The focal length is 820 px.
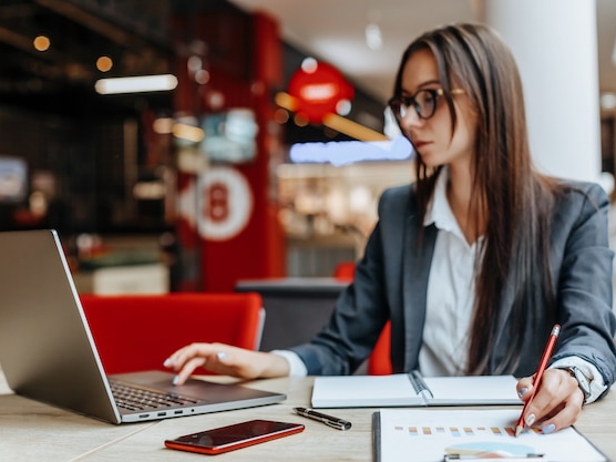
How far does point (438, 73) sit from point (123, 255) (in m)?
6.35

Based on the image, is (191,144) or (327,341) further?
(191,144)

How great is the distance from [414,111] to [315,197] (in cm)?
1519

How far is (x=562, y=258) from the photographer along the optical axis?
1.70 metres

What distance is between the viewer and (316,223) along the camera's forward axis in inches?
572

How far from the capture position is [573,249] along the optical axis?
1.68m

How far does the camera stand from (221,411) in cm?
133

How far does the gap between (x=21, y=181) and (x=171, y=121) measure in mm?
5515

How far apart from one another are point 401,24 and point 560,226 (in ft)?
26.7

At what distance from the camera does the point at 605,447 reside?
1.05m

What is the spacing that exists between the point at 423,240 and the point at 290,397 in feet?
1.91

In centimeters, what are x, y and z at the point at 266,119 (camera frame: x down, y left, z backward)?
(-124, 46, -908)

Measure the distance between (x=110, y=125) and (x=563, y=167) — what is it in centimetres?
1221

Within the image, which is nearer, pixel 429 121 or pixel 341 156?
pixel 429 121

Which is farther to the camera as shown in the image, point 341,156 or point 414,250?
point 341,156

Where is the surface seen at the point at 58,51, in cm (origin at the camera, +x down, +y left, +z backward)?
(-202, 282, -924)

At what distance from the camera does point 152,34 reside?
698 centimetres

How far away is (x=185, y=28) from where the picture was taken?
7.61 metres

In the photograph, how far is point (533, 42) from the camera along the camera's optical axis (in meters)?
3.16

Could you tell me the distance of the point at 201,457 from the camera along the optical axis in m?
1.05

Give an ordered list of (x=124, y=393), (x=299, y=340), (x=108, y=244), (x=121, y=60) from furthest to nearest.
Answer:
(x=108, y=244)
(x=121, y=60)
(x=299, y=340)
(x=124, y=393)

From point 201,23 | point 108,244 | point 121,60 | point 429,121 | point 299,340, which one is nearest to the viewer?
point 429,121

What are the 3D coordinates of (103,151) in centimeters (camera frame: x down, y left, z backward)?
(-140, 360, -1442)
